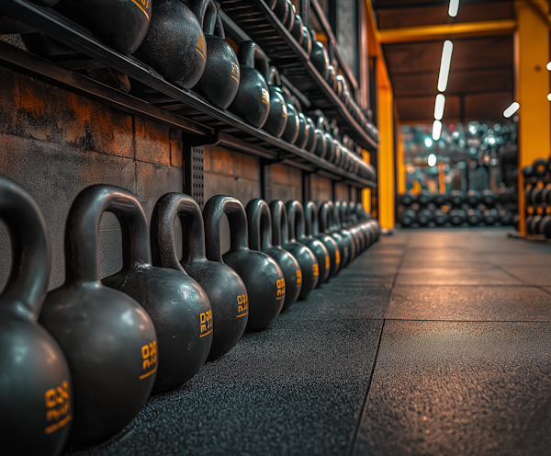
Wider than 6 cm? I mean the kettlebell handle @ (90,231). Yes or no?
Yes.

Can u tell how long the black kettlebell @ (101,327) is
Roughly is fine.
Somewhere around 27 cm.

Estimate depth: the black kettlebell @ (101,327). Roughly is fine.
About 77 cm.

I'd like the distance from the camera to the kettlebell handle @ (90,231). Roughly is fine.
Close to 78 cm.

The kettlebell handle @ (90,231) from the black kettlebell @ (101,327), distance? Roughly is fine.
Around 11 cm.

